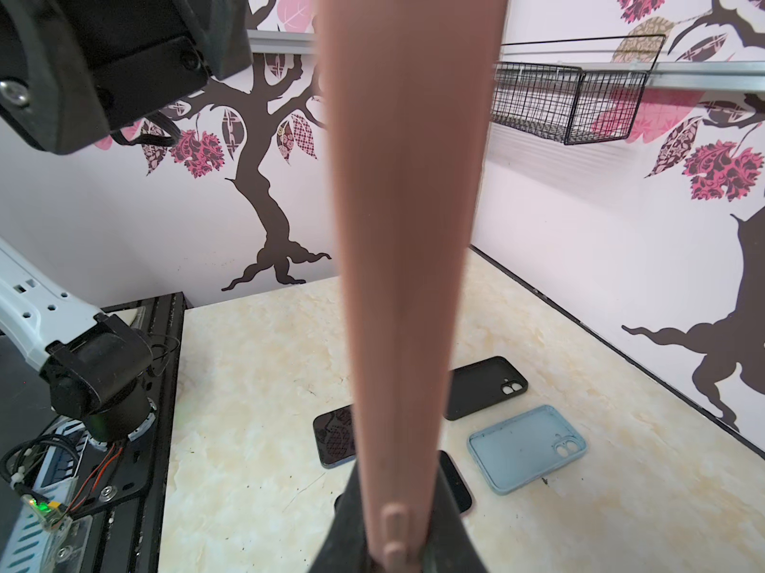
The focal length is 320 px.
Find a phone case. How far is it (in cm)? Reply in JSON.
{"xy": [486, 383], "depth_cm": 50.9}
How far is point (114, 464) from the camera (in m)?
0.383
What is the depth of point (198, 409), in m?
0.455
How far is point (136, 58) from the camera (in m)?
0.135
